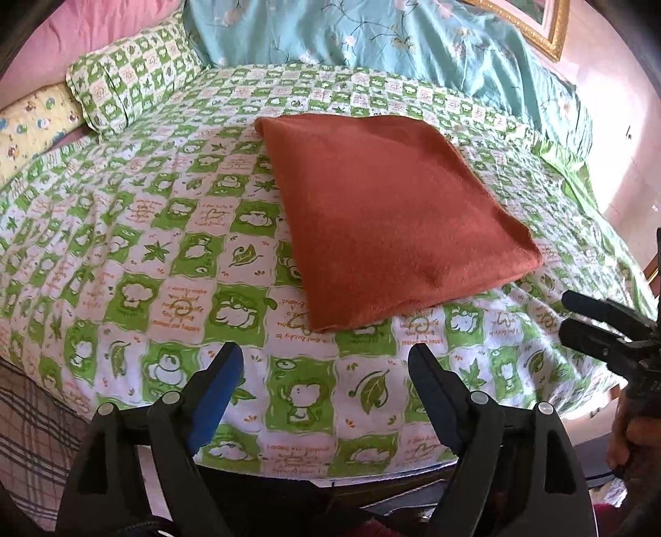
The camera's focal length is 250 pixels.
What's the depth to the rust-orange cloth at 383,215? Around 0.203 m
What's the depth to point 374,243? Around 0.186 m
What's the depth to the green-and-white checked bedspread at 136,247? Around 0.183 m
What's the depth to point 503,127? Around 0.542 m
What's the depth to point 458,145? Around 0.484 m
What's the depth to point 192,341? Around 0.148 m
